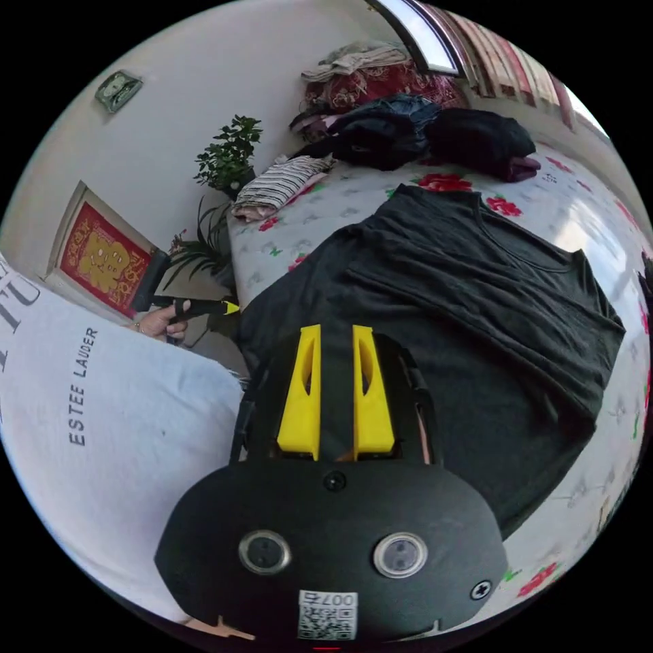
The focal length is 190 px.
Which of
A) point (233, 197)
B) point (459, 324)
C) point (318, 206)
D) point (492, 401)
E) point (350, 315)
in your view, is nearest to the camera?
point (492, 401)

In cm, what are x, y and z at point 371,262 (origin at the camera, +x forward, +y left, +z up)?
(43.0, -10.3, 16.9)

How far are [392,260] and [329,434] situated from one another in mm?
387

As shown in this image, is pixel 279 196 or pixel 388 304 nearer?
pixel 388 304

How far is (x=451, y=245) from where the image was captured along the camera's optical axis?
36.2 cm

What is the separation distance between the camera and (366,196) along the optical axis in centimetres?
58.1

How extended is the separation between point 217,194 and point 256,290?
144.4cm

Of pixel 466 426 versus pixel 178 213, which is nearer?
pixel 466 426

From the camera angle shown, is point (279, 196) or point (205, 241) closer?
point (279, 196)

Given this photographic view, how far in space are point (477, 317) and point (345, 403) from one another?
0.943 ft

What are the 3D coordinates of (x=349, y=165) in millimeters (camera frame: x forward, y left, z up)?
(784, -115, 895)

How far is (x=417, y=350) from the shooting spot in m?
0.313

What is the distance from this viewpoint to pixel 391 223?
45.5 centimetres

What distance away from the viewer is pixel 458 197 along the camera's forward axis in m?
0.412

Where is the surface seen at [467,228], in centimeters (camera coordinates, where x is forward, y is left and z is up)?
(36.5, -35.5, 26.8)

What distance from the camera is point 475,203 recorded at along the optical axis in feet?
1.243

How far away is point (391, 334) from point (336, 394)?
5.83 inches

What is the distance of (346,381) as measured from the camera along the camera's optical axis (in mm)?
337

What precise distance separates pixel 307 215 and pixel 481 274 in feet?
2.109

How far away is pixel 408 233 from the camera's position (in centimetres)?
42.2

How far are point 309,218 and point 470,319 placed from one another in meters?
0.647

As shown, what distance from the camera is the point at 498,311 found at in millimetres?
272

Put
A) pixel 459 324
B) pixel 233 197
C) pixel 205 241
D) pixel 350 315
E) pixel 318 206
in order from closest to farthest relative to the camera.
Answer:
pixel 459 324, pixel 350 315, pixel 318 206, pixel 233 197, pixel 205 241
